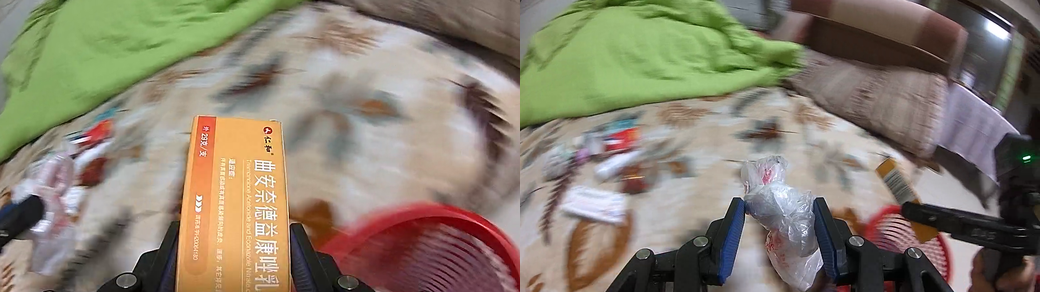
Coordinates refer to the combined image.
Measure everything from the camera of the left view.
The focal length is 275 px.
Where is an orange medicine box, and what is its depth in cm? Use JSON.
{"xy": [235, 229], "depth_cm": 10.6}
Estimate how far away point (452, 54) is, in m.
0.279
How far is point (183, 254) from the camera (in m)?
0.099
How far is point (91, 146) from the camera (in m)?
0.466
